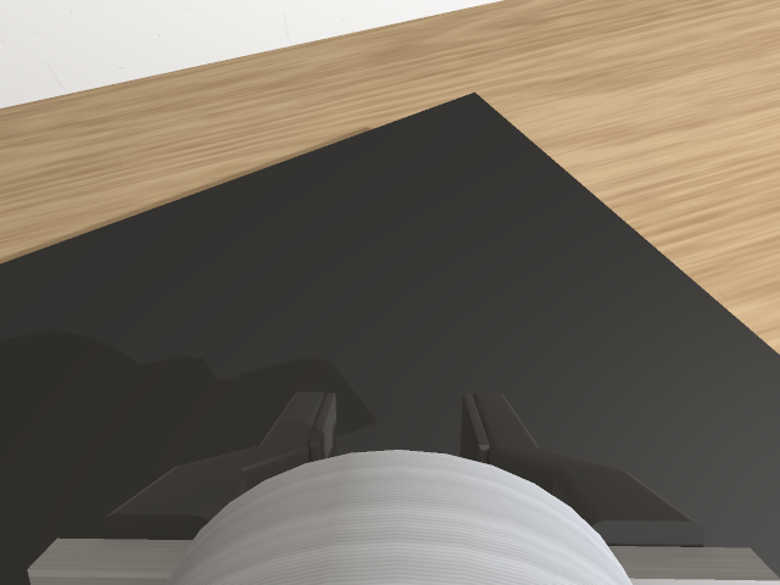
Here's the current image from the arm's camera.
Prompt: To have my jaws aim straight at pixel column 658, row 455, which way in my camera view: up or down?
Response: down

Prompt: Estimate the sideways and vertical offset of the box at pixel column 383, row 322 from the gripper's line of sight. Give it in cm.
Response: left: 0.5 cm, up: 0.8 cm

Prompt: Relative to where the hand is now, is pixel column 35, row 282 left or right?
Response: left

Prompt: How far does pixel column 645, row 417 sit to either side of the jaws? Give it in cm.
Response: right: 7.1 cm

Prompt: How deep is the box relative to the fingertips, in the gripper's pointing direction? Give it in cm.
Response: 5.5 cm

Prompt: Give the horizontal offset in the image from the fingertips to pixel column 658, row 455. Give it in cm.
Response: right: 7.1 cm

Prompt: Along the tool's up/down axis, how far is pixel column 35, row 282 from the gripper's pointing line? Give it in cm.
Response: up: 1.7 cm

